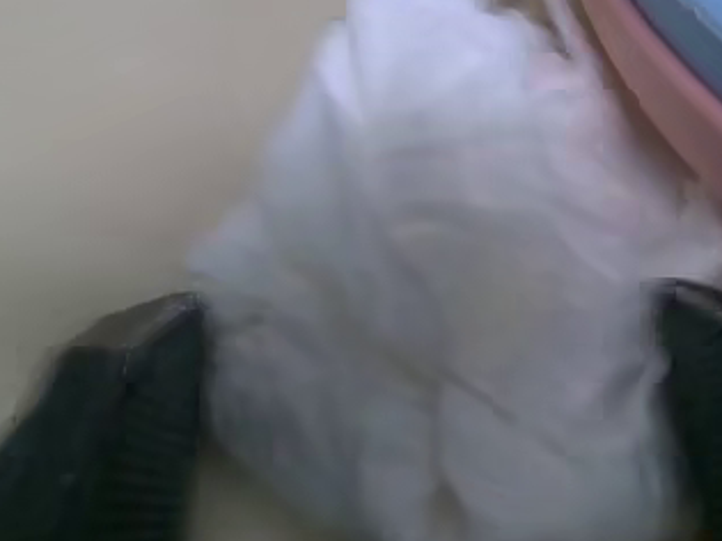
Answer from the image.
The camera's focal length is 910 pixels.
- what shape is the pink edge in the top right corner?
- curved, like part of a rim
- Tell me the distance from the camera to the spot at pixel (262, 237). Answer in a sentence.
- The z-distance from the camera to the spot at pixel (262, 237) is 10.0 cm.
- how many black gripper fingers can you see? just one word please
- two
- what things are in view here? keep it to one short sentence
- a crumpled white cloth or tissue, black gripper fingers, and part of something pink and blue on a beige surface.
